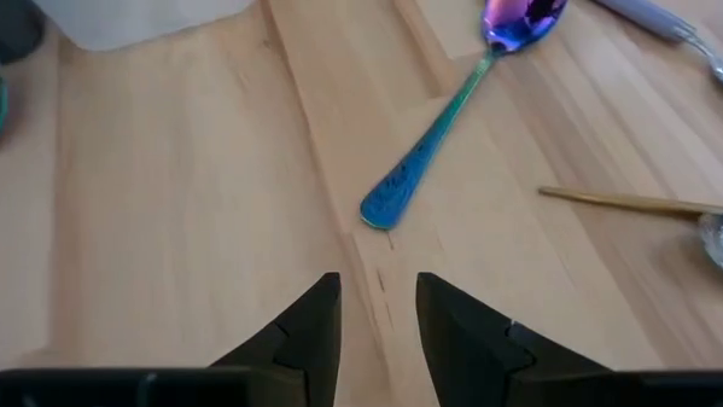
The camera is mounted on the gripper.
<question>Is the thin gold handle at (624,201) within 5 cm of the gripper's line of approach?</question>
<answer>no</answer>
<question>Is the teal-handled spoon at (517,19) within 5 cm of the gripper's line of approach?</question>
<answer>no</answer>
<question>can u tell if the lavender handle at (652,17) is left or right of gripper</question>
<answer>right</answer>
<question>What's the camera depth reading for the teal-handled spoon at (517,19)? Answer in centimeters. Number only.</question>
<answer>22.9</answer>
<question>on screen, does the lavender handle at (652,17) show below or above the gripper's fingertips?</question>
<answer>above</answer>
